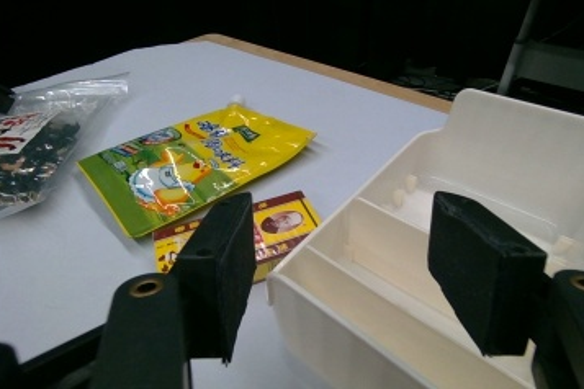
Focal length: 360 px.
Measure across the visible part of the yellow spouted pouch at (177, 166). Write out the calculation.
Actual size ≈ 20.0 cm
Edges: (104, 201), (279, 119)
Size in pixels = √((279 - 104)² + (201 - 119)²) = 193 px
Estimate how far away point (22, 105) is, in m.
0.45
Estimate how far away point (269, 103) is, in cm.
46.4
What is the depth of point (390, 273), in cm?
24.4
